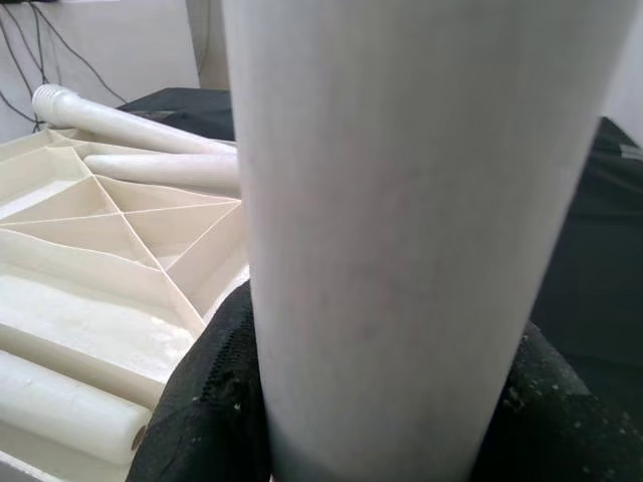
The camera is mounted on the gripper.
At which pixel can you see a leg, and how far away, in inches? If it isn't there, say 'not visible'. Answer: (401, 202), 1.8 inches
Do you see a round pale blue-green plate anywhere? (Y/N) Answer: N
